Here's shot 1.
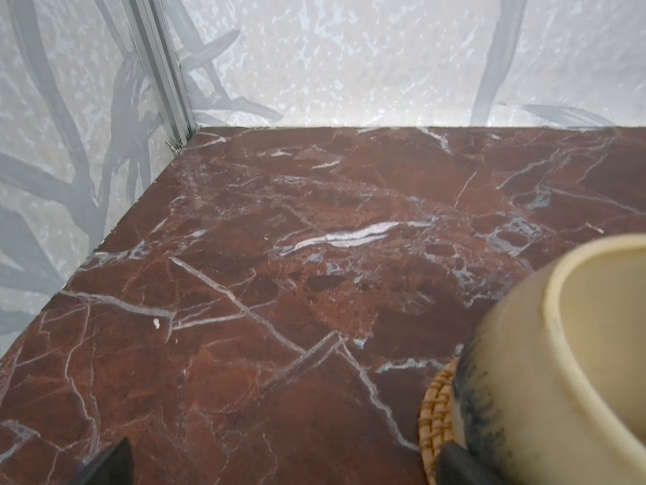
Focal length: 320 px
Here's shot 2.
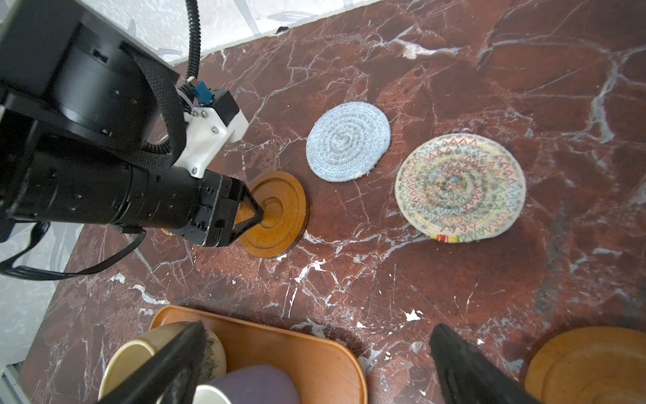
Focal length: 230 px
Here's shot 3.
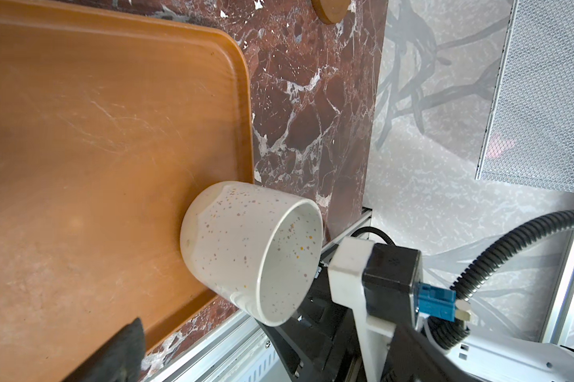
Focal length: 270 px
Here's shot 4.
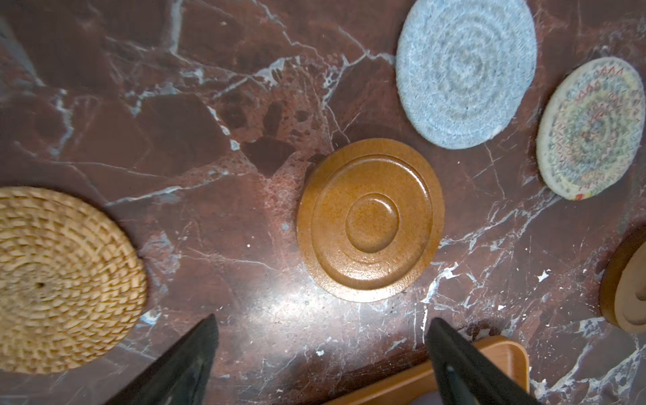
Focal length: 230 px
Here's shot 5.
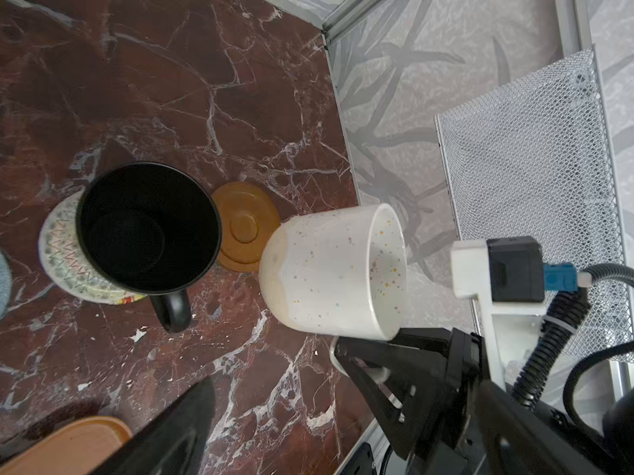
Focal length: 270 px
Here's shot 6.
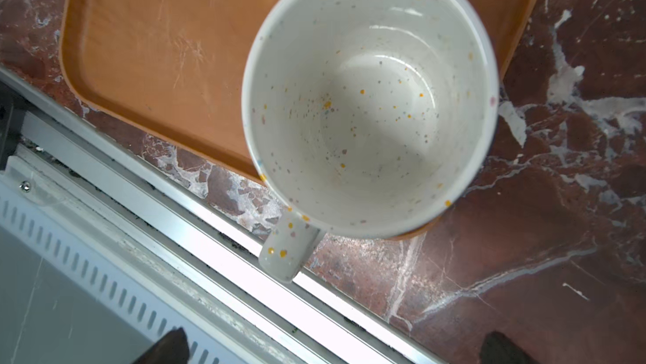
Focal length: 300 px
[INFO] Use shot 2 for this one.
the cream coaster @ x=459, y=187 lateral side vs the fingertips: right
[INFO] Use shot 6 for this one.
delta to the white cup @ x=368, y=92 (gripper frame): 2.7 centimetres to the right, 4.7 centimetres up, 12.5 centimetres forward
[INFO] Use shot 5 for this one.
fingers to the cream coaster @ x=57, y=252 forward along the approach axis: 14.0 centimetres
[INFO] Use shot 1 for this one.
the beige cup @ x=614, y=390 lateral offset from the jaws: 13.9 centimetres to the right
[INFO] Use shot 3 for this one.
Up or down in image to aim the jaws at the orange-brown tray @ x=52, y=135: up
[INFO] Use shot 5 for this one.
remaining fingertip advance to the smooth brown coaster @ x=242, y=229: 26.2 centimetres
